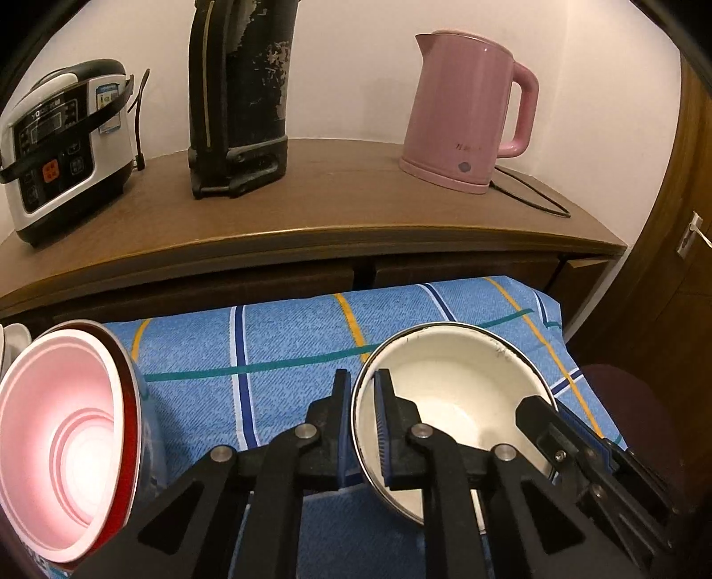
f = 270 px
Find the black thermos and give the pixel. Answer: x=240, y=94
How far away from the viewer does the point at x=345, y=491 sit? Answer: 11.2 cm
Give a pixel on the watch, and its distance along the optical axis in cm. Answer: No watch in view, so I can't say.
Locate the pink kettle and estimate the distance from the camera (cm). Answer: x=467, y=112, 25.9 cm
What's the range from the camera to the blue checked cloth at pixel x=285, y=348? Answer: 16.9 cm
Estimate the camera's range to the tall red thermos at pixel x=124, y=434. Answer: I don't see any tall red thermos in this image.
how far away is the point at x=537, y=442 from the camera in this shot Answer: 9.2 cm
